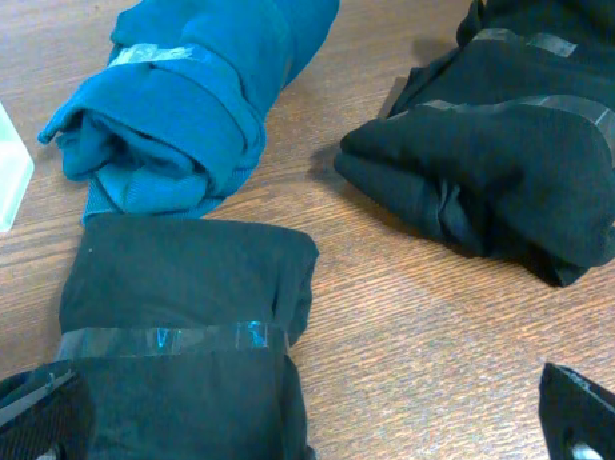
Operator: Please report the left/right offset of the taped black clothing roll seen at <492, 160> from the gripper. (in centimeters)
Robot: 9.4 cm to the right
Operator: Estimate how much forward motion is left before the fingertips draw level with the taped black clothing roll seen at <492, 160>. (in centimeters)
Robot: around 13.5 cm
Operator: How much higher or lower than the tool line is the taped black clothing roll seen at <492, 160>, as seen by the wrist camera? (in centimeters)
Robot: 1.9 cm up
